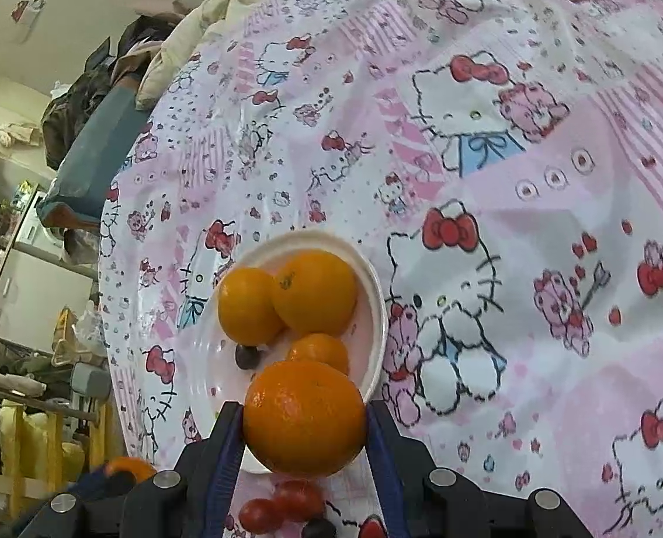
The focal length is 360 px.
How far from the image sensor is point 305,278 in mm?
242

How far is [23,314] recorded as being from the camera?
174.5 cm

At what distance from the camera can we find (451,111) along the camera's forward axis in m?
0.266

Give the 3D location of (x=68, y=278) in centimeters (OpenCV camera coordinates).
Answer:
(-195.2, -0.2, 217.5)

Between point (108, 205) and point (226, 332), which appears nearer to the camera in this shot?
point (226, 332)

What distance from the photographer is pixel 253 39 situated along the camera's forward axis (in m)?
0.529

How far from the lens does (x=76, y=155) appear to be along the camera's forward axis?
20.20 inches

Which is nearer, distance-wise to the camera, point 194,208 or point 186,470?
point 186,470

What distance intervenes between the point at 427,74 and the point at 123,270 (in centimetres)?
48.7

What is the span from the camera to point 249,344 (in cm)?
28.1

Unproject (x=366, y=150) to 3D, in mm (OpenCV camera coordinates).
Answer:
(32, -108, 314)

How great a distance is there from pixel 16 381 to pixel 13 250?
153.9 cm

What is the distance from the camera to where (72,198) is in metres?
0.469

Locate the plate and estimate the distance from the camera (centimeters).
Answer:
[378,306], 23.3 centimeters

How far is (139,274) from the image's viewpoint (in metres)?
0.458

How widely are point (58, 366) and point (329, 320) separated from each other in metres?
2.297

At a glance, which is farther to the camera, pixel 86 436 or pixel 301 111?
pixel 86 436

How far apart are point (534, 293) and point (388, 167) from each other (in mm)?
159
